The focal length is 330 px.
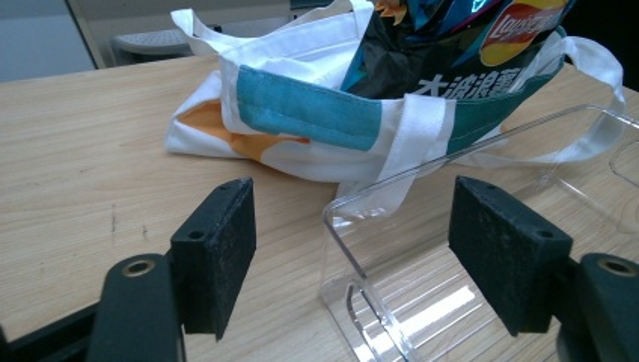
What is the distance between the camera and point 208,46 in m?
0.288

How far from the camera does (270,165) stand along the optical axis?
268mm

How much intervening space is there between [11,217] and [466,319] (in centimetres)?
33.3

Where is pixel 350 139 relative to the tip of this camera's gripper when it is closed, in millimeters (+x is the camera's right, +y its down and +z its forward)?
(9, -32, 82)

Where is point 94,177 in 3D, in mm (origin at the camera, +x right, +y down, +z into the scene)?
(-195, -4, 281)

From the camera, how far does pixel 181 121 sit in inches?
11.55

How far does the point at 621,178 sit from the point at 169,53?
1882 millimetres

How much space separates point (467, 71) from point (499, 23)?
31mm

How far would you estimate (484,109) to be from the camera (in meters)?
0.198

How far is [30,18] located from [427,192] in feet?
4.402

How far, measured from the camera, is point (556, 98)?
428mm

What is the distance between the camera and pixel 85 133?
325mm

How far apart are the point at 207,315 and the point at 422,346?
16.1 cm

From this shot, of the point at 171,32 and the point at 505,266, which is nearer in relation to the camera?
the point at 505,266

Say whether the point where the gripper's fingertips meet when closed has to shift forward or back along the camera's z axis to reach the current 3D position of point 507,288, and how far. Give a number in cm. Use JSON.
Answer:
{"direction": "back", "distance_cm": 3.7}

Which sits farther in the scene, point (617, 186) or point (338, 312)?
point (617, 186)

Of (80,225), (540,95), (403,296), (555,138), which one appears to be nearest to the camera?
(403,296)

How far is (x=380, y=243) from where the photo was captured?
0.802 feet

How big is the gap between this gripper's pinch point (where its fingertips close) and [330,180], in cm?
14.0

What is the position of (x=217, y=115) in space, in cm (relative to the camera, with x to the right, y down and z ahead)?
(-9.3, -6.0, 29.7)

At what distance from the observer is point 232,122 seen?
0.246 metres

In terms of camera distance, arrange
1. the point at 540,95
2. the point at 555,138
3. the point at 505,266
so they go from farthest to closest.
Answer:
the point at 540,95, the point at 555,138, the point at 505,266

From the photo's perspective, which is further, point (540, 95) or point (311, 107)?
point (540, 95)

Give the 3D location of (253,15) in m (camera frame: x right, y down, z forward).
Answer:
(-0.279, -0.700, 1.379)

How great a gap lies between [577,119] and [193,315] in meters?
0.315

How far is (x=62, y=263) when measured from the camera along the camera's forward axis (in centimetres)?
22.0

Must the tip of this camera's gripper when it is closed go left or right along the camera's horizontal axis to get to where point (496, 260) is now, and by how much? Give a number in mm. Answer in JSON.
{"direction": "right", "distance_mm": 34}
